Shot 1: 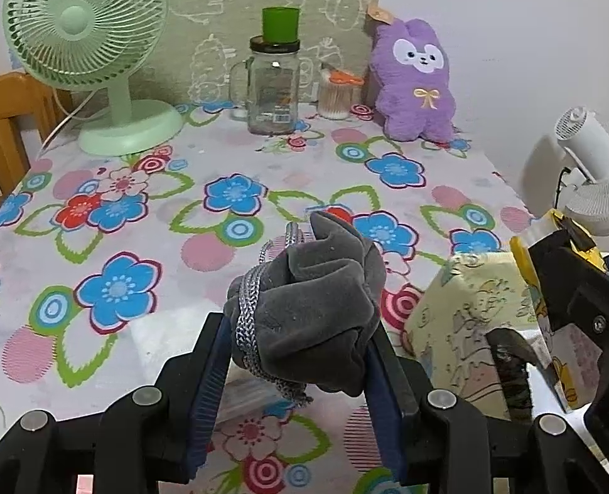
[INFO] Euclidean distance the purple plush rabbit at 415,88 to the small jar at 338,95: 126mm
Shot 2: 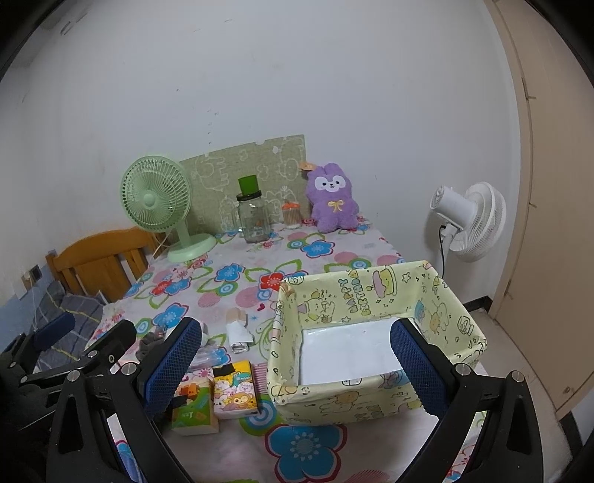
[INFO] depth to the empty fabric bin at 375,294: 281mm
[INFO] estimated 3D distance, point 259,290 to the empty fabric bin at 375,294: 236mm
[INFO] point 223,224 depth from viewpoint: 773mm
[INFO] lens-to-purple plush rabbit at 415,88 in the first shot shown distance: 542mm
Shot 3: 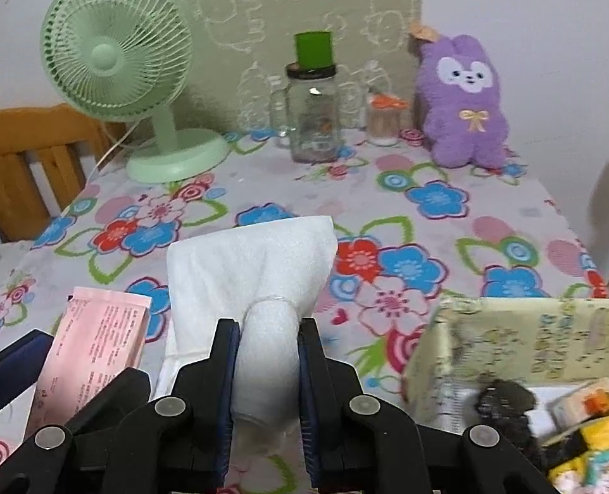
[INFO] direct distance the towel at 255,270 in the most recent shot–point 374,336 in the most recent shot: 203mm
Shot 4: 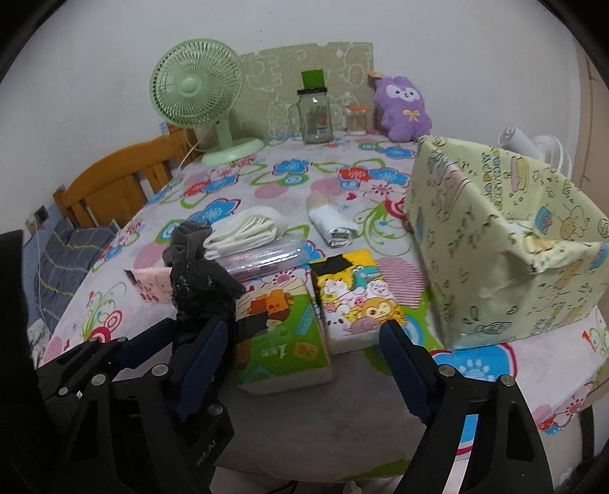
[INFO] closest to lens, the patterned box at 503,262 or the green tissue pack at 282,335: the patterned box
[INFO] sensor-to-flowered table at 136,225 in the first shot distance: 389mm
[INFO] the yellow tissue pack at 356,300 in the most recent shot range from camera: 148mm
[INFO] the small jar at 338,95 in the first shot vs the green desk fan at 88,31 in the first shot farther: the small jar
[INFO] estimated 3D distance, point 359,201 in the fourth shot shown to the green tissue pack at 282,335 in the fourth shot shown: 211mm
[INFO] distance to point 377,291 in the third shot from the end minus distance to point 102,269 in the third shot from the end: -506mm
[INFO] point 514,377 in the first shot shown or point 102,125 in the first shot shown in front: point 514,377 in the first shot shown
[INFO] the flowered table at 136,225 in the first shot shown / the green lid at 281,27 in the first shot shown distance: 319mm
